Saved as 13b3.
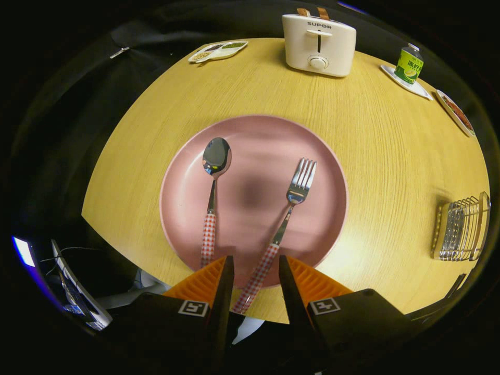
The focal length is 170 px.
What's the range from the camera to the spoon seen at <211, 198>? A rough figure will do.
19 centimeters

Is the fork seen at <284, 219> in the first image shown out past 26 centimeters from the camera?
Nope

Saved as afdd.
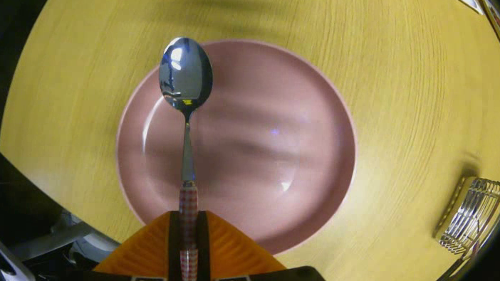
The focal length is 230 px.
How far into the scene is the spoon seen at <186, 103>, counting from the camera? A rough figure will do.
18 centimeters

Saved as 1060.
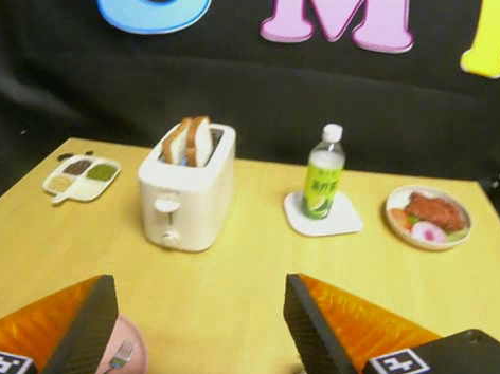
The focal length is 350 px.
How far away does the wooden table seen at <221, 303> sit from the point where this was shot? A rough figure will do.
50 centimeters

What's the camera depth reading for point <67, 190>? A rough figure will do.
69 centimeters

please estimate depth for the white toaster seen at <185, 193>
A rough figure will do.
51 centimeters

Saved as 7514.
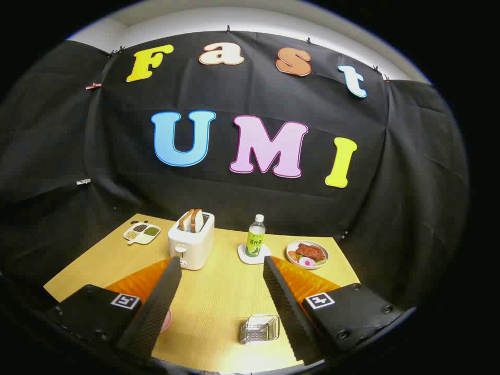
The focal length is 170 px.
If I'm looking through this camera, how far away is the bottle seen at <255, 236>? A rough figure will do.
59 centimeters

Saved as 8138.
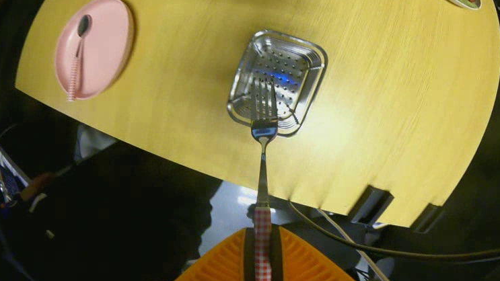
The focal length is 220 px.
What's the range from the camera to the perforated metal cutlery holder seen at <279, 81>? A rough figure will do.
27 centimeters

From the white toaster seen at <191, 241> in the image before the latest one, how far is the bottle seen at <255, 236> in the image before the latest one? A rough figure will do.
23 centimeters

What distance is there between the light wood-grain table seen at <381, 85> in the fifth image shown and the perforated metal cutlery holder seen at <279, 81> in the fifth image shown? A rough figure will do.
15 centimeters

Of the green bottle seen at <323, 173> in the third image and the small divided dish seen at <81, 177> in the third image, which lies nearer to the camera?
The green bottle

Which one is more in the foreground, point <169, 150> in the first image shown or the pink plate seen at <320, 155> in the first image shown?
The pink plate seen at <320, 155> in the first image shown

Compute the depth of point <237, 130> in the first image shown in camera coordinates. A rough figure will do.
21 centimeters

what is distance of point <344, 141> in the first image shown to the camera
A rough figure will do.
20 centimeters

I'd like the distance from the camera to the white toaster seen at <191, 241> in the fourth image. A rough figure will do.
49 centimeters

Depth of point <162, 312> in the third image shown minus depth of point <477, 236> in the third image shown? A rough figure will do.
-16 centimeters

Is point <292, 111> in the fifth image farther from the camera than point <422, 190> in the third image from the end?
Nope

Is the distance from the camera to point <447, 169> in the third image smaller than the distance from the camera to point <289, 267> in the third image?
Nope

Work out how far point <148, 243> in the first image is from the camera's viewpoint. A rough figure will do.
20 centimeters

